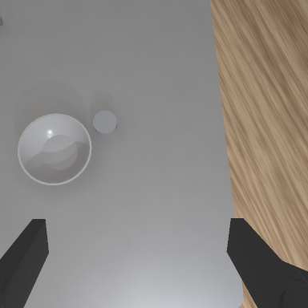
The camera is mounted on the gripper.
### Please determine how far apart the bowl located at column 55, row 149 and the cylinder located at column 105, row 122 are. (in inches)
Approximately 3.6 inches.

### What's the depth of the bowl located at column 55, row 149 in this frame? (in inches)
Approximately 15.9 inches.

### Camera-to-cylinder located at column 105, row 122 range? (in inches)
Approximately 15.8 inches.

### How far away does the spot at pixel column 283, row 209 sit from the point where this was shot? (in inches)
Approximately 17.0 inches.

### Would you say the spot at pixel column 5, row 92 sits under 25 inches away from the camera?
Yes.

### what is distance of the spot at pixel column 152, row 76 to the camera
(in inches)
Approximately 17.6 inches.

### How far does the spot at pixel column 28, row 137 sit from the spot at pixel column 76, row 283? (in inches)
Approximately 9.0 inches.

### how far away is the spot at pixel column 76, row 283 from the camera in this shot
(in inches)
Approximately 14.8 inches.

